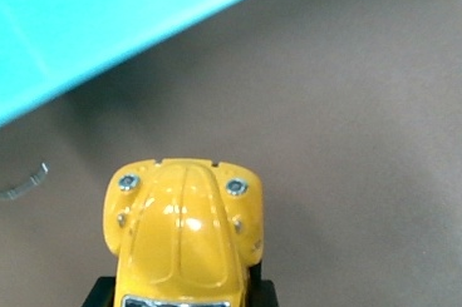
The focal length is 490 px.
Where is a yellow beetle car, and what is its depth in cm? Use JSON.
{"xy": [183, 231], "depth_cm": 13.7}
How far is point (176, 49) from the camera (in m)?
0.264
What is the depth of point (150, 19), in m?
0.262
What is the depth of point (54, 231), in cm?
30.2
